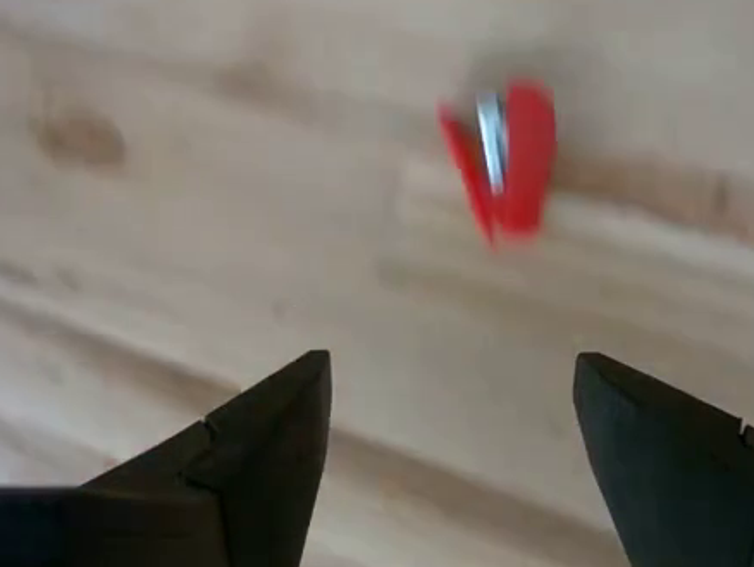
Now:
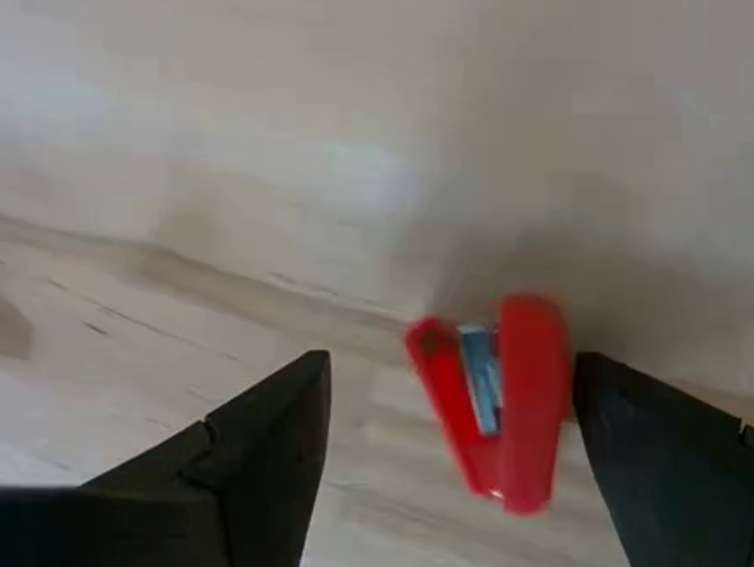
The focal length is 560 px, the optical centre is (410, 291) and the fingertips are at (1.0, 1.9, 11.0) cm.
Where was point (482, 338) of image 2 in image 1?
[497, 105]
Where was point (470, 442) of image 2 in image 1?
[485, 190]
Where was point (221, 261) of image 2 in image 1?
[289, 75]
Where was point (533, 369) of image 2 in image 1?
[528, 147]
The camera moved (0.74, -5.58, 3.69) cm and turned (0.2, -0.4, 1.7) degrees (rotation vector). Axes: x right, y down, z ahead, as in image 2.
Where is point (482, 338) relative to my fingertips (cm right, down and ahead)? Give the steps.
In image 1: (497, 105)
Lens distortion: small
Corrected for the turn = (497, 105) rotated by (-0.2, 0.4, -1.7) degrees = (495, 104)
Shift in y = 104 - 338 = -234 px
Pixels from centre = 104 - 291 = -187 px
Depth = (focal length * move down - pixels from centre * move ahead) / shift = (560 * (-5.58) - (-187) * 3.69) / (-234) = (-3124.8 - (-690.03)) / (-234) = -2434.77 / (-234) = 10.4 cm
Right of the camera = (x - centre x) * depth / focal length = (482 - 410) * 10.4 / 560 = 1.3 cm
Down from the camera = (y - centre y) * depth / focal length = (338 - 291) * 10.4 / 560 = 0.9 cm
Offset = (right, down, depth) - fingertips = (1.3, 0.9, 10.4) - (1.0, 1.9, 11.0) = (0.3, -1.0, -0.6) cm
If I closed now, would that point be between the fingertips? maybe
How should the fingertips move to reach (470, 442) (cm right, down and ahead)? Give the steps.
In image 1: (485, 190)
Lens distortion: small
Corrected for the turn = (485, 190) rotated by (-0.2, 0.4, -1.7) degrees = (486, 190)
Shift in y = 190 - 442 = -252 px
Pixels from centre = 190 - 291 = -101 px
Depth = (focal length * move down - pixels from centre * move ahead) / shift = (560 * (-5.58) - (-101) * 3.69) / (-252) = (-3124.8 - (-372.69)) / (-252) = -2752.11 / (-252) = 10.9 cm
Right of the camera = (x - centre x) * depth / focal length = (470 - 410) * 10.9 / 560 = 1.2 cm
Down from the camera = (y - centre y) * depth / focal length = (442 - 291) * 10.9 / 560 = 2.9 cm
Offset = (right, down, depth) - fingertips = (1.2, 2.9, 10.9) - (1.0, 1.9, 11.0) = (0.2, 1.0, -0.1) cm
If I closed now, would that point be between the fingertips? yes
